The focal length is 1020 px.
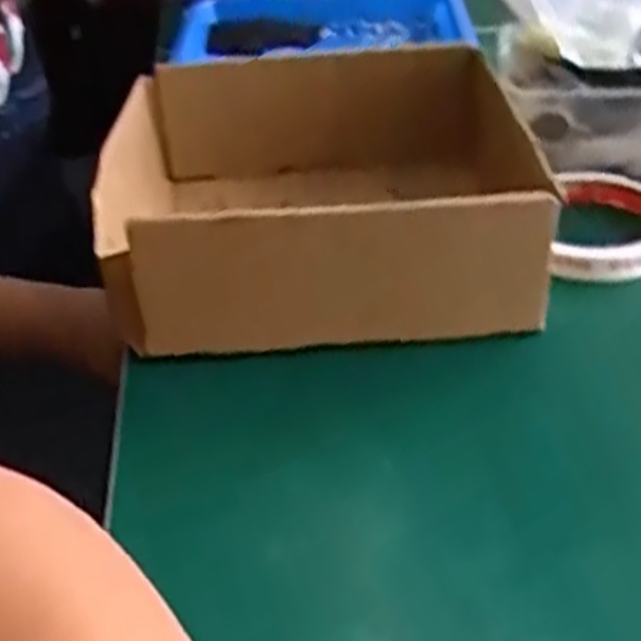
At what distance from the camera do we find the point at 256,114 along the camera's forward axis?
592 millimetres

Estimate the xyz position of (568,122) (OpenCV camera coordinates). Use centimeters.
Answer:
(13.8, -11.0, 56.2)

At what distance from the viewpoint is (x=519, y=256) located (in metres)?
0.454

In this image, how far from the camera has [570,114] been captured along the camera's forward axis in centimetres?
55.8

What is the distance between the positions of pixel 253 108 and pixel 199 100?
0.031m

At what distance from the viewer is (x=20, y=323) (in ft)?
2.376

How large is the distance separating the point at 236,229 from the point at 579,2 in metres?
0.287

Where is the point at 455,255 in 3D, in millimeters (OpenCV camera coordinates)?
(61, -30, 461)

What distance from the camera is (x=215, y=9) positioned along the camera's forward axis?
830 millimetres

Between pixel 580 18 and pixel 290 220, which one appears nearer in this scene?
pixel 290 220

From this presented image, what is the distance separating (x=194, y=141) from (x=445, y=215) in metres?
0.201

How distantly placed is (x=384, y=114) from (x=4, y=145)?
348 mm

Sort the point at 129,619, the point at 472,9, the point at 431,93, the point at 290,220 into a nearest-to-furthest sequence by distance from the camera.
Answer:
the point at 129,619 → the point at 290,220 → the point at 431,93 → the point at 472,9

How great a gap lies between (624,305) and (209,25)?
1.538 feet

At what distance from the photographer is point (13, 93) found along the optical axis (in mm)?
834

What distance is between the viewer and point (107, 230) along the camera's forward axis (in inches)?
19.41

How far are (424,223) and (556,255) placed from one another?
0.075m

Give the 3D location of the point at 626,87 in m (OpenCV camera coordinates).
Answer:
(0.166, -0.126, 0.547)

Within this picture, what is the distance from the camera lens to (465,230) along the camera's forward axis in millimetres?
447

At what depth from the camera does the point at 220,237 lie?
0.435m

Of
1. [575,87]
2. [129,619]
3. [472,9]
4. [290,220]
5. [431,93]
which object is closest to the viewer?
[129,619]

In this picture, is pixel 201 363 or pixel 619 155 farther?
pixel 619 155

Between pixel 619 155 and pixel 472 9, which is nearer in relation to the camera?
pixel 619 155
